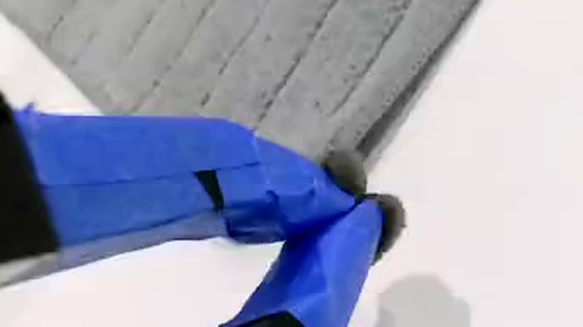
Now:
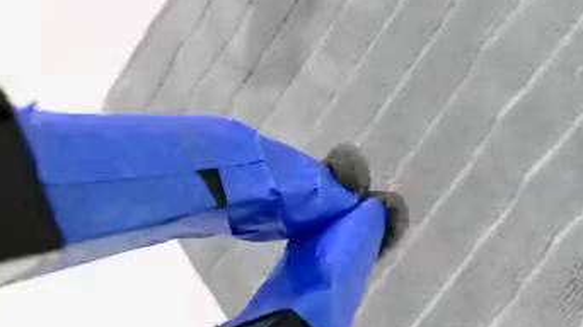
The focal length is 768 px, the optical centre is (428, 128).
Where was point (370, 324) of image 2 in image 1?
[147, 101]
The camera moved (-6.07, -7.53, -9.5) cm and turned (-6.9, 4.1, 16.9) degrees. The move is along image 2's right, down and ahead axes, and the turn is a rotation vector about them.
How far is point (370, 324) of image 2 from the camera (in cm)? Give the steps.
Match in image 1: (147, 101)
Lens distortion: small
Corrected for the turn = (147, 101) rotated by (6.9, -4.1, -16.9) degrees = (73, 101)
Shift in x = 73 − 370 = -297 px
Pixels from centre = 73 − 428 = -355 px
Depth = (focal length × move right − pixels from centre × move ahead) / shift = (768 × (-6.07) − (-355) × (-9.5)) / (-297) = (-4661.76 − 3372.5) / (-297) = -8034.26 / (-297) = 27.1 cm
